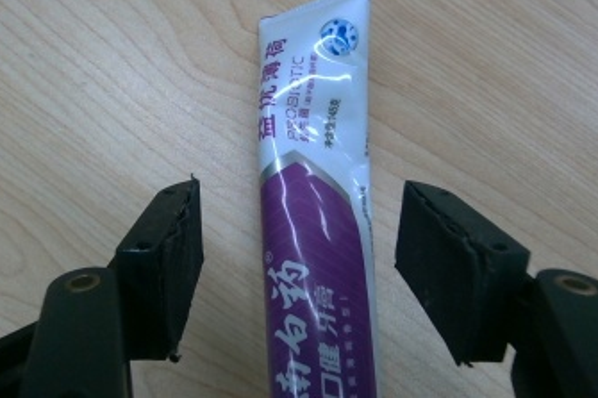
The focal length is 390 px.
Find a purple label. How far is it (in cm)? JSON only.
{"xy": [322, 363], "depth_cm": 10.4}
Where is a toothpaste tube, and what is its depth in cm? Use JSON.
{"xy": [313, 36], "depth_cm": 12.8}
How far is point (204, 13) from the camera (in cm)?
15.5
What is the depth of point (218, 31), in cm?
15.3
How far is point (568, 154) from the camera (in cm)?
14.8
